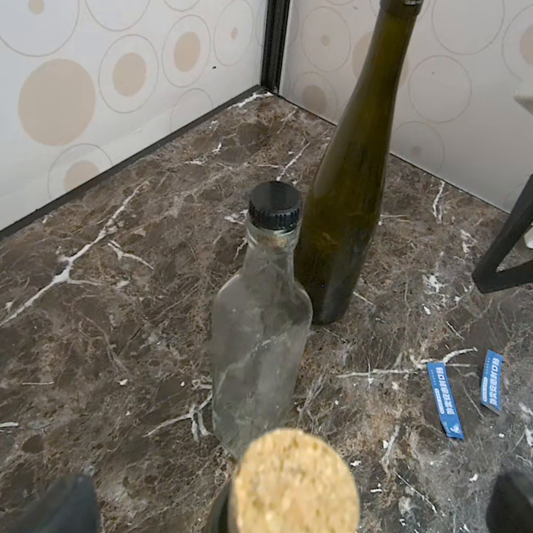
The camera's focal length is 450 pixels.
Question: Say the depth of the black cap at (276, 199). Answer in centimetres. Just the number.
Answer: 23.4

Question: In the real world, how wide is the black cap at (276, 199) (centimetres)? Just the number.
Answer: 2.6

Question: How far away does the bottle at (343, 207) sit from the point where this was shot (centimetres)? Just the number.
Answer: 40.6

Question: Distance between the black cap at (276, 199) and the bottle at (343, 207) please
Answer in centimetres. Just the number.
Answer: 18.0

